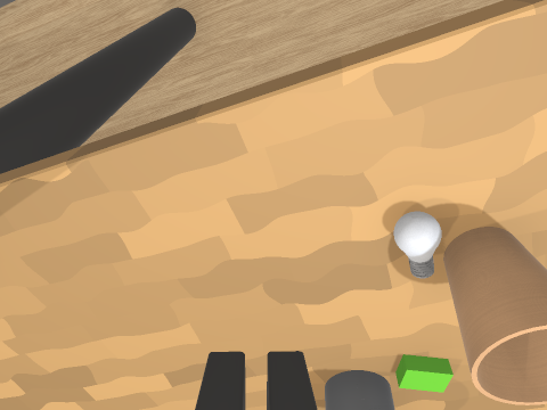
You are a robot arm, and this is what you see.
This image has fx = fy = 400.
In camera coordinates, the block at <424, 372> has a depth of 36.8 cm.
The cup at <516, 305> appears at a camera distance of 22.4 cm.
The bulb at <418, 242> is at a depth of 26.6 cm.
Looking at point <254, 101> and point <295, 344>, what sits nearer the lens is point <254, 101>.
